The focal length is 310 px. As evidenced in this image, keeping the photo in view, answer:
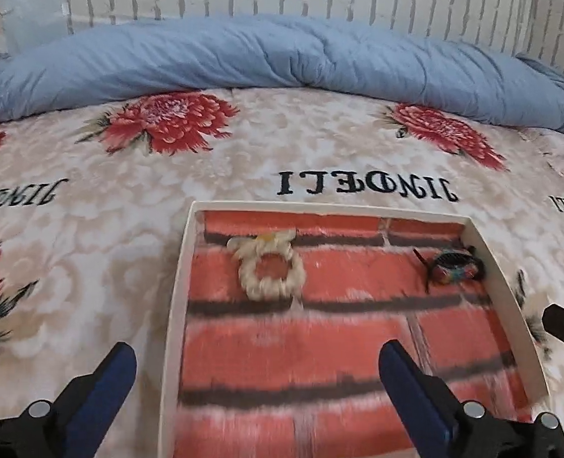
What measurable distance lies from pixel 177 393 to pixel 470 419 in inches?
7.58

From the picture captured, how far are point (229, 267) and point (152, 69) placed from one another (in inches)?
20.36

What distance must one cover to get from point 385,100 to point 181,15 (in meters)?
0.707

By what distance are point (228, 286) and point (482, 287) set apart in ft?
0.923

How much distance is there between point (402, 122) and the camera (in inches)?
23.44

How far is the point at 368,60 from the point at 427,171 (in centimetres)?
34.1

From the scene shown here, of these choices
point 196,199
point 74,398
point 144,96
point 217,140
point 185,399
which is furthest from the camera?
point 144,96

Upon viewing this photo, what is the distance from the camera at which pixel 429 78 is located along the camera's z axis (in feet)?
2.103

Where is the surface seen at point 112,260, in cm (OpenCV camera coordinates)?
(-16.9, 2.9, 27.8)

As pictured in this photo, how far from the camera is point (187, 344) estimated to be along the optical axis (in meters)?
0.222

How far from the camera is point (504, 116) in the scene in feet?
2.236

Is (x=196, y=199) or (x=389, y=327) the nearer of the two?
(x=389, y=327)

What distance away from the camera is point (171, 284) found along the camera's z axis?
0.859 ft

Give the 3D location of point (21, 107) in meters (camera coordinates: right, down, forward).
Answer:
(-0.624, -0.326, 0.524)

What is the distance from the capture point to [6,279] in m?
0.239

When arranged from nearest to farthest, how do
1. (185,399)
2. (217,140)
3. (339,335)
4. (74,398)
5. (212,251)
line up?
(74,398), (185,399), (339,335), (212,251), (217,140)

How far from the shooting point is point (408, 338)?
24.8cm

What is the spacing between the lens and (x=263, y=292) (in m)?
0.262

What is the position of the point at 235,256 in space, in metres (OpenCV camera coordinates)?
(-0.044, 0.026, 0.293)

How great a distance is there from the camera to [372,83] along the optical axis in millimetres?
640

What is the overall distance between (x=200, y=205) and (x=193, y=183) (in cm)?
8.7

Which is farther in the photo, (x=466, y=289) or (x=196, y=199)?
(x=196, y=199)

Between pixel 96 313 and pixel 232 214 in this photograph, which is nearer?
pixel 96 313
